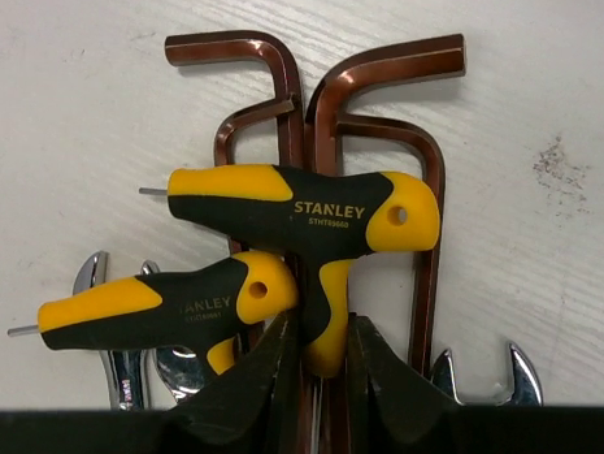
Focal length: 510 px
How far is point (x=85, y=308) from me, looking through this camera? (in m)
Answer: about 0.15 meters
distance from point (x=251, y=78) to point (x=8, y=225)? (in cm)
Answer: about 9 centimeters
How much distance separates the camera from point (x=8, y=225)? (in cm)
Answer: about 17 centimeters
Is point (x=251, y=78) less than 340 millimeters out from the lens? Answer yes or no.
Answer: yes
